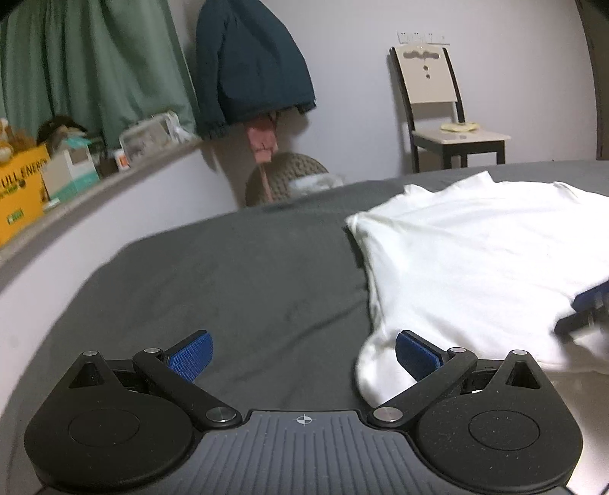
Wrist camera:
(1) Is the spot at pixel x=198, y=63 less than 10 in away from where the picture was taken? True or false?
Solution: False.
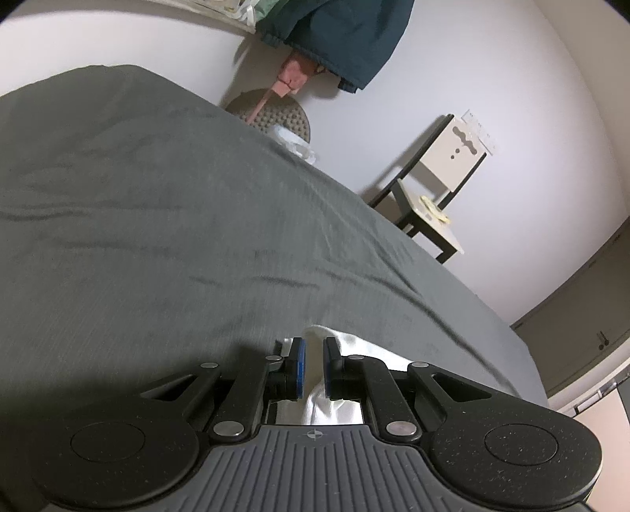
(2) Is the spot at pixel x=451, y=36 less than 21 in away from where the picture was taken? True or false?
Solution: False.
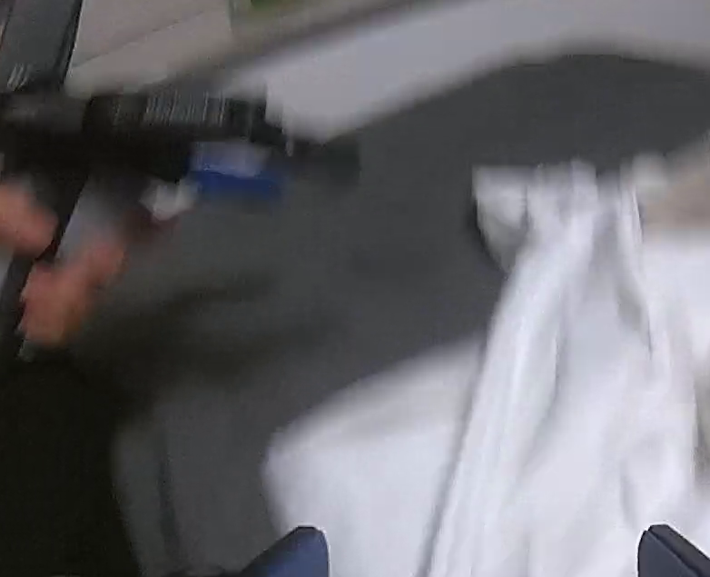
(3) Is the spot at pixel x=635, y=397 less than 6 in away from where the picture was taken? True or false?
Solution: False.
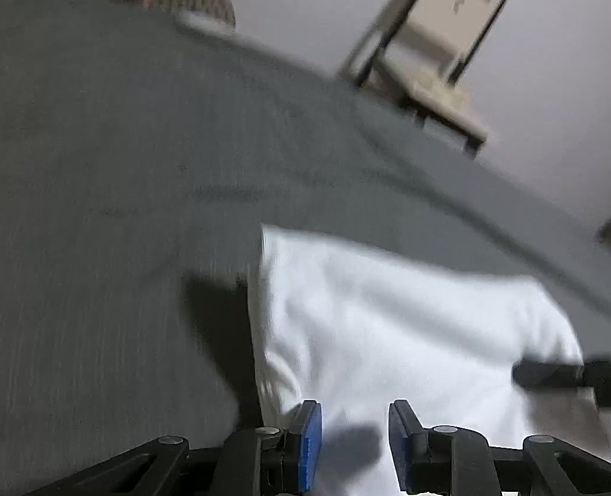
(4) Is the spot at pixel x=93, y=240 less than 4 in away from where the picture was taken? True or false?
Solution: False.
